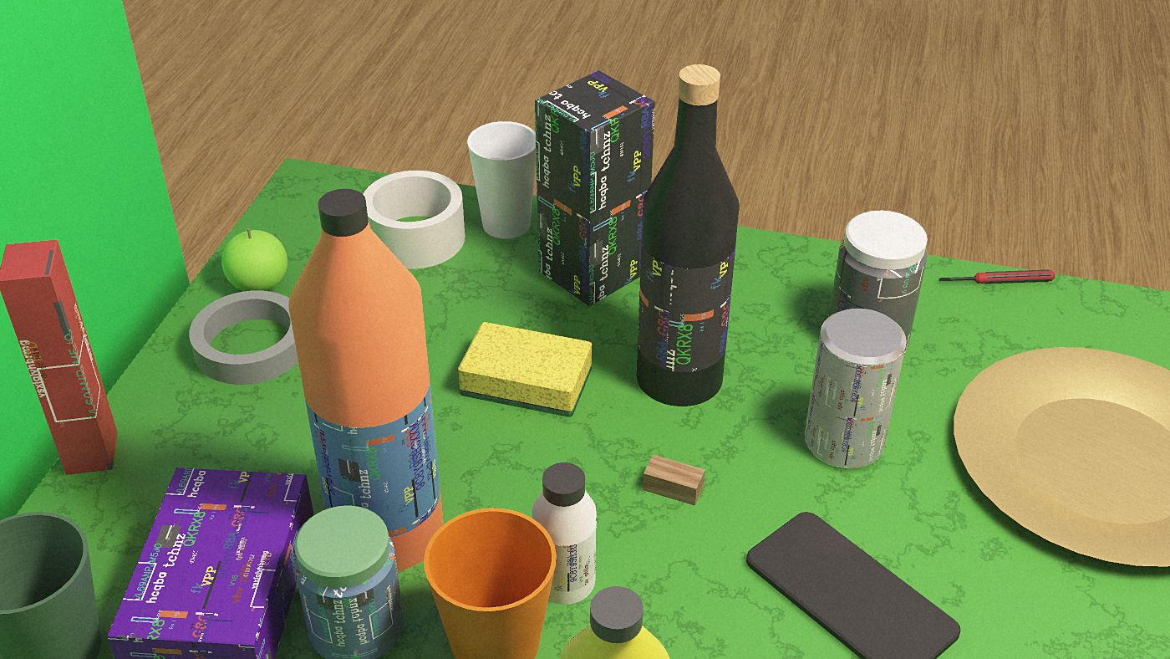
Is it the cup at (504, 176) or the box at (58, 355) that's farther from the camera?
the cup

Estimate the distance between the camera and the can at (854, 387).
105 centimeters

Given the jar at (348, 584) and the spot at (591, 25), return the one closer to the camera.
the jar at (348, 584)

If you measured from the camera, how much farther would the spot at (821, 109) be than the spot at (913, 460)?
221 centimeters

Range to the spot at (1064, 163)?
315 centimeters

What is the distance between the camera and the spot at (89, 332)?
143 centimeters

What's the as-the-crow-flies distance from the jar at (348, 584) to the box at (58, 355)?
30 centimeters

